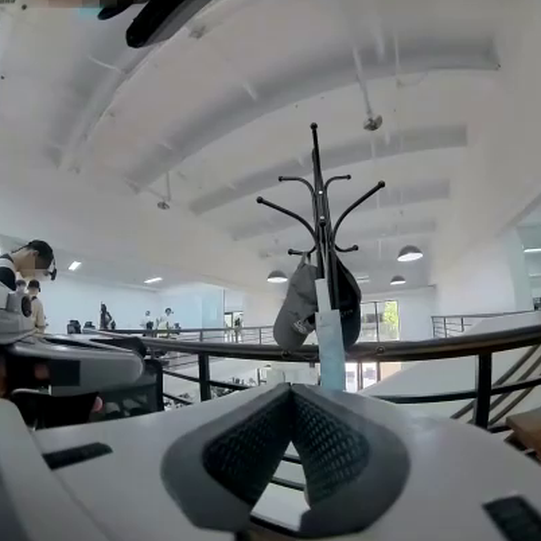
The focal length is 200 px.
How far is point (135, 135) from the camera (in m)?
2.044
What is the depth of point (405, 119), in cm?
217.1
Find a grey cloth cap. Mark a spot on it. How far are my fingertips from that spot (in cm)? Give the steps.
Where the fingertips would meet: at (278, 386), depth ≈ 10.7 cm
Grey cloth cap: at (295, 322), depth ≈ 58.5 cm
Ahead = object depth - fingertip depth = 58.5 - 10.7 = 47.8 cm
Right of the fingertips ≈ 2.0 cm
Down from the fingertips ≈ 3.8 cm
Straight-line distance = √(ahead² + right² + down²) = √(47.8² + 2.0² + 3.8²) = 48.0 cm
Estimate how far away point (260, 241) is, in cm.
563.3
